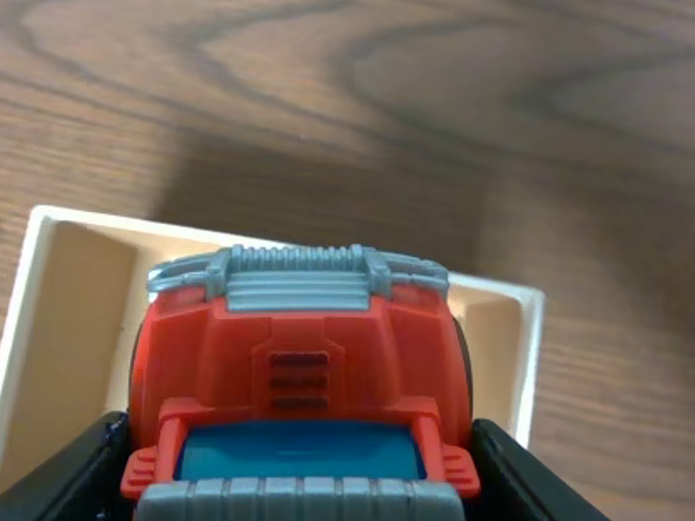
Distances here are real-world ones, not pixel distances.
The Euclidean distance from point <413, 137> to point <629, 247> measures 5 inches.
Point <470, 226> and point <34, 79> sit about 11 inches from each other.
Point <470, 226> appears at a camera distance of 12 inches.
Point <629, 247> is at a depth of 12 inches.
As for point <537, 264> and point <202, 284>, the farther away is point <537, 264>.
